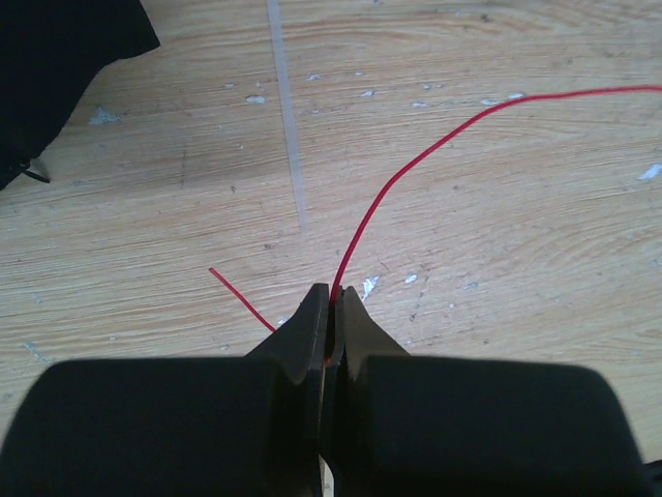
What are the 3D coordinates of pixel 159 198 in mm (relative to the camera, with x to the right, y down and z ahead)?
(-82, -24, 192)

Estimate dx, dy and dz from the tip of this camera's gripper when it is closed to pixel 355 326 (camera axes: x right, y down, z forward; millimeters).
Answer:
(12, 1, -50)

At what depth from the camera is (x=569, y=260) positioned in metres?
0.250

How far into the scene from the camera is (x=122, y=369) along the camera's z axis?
0.034 metres

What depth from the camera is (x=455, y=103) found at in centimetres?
20.4

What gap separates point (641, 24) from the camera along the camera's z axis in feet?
0.687

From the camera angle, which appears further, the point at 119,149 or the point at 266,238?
the point at 266,238

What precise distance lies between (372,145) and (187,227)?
100 millimetres

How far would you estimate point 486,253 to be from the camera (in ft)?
0.776

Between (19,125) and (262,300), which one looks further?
(262,300)

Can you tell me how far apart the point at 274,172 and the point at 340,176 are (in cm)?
3.3

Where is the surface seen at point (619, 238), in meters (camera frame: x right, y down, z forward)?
(0.181, -0.007, 0.252)

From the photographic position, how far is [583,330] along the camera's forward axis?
271mm

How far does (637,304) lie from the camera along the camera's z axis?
27.3 cm

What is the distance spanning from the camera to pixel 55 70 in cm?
14.5

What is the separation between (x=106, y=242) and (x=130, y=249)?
0.45 inches

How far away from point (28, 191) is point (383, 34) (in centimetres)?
17.6

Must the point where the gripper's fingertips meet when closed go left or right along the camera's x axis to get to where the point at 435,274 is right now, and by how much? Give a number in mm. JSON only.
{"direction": "right", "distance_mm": 67}

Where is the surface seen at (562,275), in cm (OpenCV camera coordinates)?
(14.5, 1.7, 25.3)

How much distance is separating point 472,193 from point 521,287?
0.240ft

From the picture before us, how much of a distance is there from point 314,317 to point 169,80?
0.438ft

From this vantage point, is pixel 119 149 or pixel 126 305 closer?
pixel 119 149

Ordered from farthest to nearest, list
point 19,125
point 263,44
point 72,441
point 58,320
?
point 58,320 → point 263,44 → point 19,125 → point 72,441

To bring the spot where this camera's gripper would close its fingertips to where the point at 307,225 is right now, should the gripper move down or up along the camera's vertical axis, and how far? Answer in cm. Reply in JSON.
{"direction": "up", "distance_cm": 3.1}

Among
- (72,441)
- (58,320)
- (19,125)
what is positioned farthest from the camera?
(58,320)

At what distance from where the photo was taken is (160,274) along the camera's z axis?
0.204 m

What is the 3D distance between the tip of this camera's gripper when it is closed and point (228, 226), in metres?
0.076
